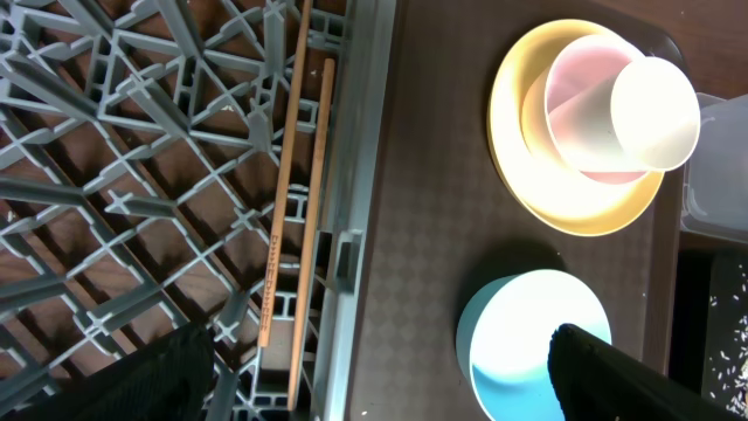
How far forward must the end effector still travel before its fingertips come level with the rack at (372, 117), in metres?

0.121 metres.

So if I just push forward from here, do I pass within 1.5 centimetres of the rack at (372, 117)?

No.

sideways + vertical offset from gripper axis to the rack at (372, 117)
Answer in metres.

0.002 metres to the left and 0.031 metres up.

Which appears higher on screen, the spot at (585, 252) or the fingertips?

The spot at (585, 252).

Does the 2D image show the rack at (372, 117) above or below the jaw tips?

Above.

